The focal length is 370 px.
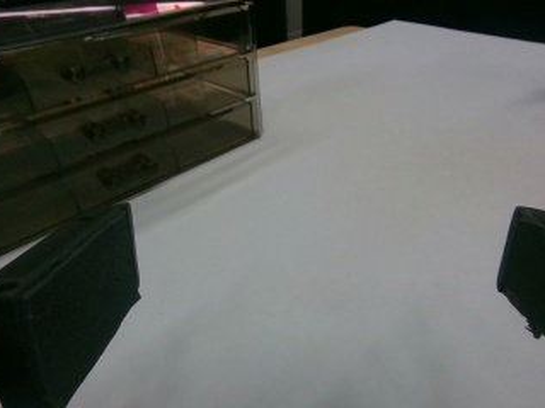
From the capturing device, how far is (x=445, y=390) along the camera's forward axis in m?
0.143

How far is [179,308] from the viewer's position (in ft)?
0.587

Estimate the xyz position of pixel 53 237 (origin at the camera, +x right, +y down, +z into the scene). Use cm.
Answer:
(-4.4, 0.7, 7.5)

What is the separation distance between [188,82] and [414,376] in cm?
21.5

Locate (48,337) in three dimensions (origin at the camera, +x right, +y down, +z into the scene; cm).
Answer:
(-3.7, 2.2, 6.2)

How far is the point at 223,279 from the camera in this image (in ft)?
0.629

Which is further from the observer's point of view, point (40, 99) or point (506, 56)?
point (506, 56)

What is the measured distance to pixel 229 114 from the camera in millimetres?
283

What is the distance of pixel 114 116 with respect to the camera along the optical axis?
0.734 feet

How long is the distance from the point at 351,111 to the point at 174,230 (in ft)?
0.696

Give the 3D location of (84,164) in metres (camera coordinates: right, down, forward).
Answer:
(-0.112, -0.024, 0.223)

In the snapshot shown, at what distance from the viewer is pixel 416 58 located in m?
0.470

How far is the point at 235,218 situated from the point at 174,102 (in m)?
0.089

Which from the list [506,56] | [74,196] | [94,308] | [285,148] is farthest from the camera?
[506,56]

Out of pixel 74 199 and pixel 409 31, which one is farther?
pixel 409 31

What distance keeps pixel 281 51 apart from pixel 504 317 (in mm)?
453

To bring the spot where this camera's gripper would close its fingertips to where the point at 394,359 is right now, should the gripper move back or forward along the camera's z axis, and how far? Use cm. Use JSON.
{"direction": "forward", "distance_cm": 4.0}

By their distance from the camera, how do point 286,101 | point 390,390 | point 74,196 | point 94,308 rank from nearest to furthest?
point 94,308 → point 390,390 → point 74,196 → point 286,101

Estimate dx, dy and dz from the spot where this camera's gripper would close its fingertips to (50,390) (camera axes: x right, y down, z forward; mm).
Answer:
(-49, 23, -52)

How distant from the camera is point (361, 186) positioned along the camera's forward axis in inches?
9.94

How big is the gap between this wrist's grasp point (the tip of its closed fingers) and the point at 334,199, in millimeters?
131

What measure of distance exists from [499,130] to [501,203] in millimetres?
109

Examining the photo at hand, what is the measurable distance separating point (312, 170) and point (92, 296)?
21.0cm

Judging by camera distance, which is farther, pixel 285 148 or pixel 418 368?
pixel 285 148

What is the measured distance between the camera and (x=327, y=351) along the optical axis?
158 millimetres

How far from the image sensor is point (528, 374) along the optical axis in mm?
146

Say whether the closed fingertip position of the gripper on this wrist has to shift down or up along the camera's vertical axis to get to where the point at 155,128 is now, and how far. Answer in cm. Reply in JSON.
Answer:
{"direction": "up", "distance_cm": 5.8}
